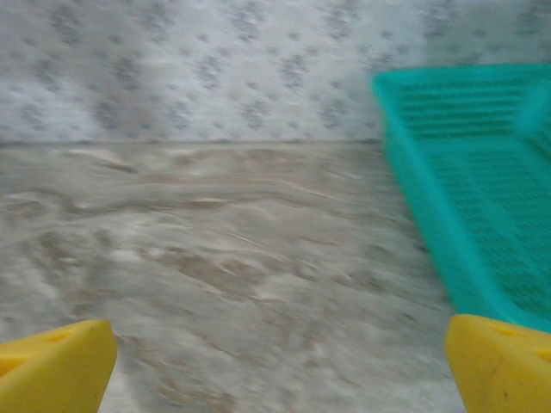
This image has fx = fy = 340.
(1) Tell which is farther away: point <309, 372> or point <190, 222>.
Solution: point <190, 222>
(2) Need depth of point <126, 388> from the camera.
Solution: 27.2 cm
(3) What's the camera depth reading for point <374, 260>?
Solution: 35.4 cm
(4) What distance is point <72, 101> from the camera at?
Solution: 49.6 cm
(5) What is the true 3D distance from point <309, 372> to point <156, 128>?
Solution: 41.9 cm
